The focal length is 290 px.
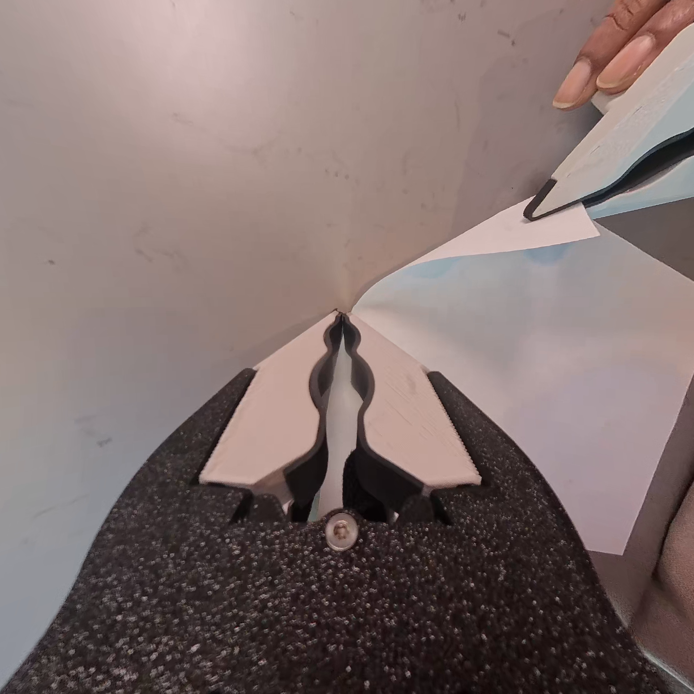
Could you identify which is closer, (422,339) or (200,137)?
(200,137)

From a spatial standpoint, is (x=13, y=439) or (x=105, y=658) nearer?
(x=105, y=658)

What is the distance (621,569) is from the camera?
0.783ft

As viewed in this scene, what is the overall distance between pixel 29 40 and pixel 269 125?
89 mm

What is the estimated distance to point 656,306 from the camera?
211 mm

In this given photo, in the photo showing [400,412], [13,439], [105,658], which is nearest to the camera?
[105,658]

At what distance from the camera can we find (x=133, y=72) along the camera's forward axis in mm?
120

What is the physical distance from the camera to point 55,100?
0.115 metres

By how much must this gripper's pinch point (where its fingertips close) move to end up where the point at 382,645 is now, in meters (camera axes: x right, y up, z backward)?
(0.005, -0.055, 0.113)

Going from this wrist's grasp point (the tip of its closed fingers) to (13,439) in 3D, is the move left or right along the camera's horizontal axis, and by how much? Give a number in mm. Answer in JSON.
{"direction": "left", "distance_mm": 143}

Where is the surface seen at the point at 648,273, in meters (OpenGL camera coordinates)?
(0.213, 0.052, -0.205)

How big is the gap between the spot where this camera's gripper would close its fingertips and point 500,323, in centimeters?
9.9

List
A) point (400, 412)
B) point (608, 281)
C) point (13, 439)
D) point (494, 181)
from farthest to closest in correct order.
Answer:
point (608, 281), point (494, 181), point (13, 439), point (400, 412)

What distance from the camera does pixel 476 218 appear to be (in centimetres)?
16.8

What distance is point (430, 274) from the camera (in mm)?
165

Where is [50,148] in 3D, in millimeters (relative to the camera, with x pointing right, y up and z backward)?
(-119, 79, -116)

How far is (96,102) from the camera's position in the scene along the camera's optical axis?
0.118m

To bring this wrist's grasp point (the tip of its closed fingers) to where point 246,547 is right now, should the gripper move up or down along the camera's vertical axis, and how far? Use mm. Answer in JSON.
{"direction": "down", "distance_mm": 49}

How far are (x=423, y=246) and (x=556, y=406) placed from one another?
14.6cm

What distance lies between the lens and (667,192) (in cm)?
11.6

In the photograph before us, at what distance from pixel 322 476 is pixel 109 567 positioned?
0.146 ft

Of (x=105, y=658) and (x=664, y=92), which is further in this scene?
(x=664, y=92)

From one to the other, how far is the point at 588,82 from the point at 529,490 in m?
0.167

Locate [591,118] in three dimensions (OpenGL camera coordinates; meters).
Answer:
(0.149, 0.140, -0.178)

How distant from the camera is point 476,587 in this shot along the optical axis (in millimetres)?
45

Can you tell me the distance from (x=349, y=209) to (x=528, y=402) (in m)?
0.167

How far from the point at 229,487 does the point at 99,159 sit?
14.5cm
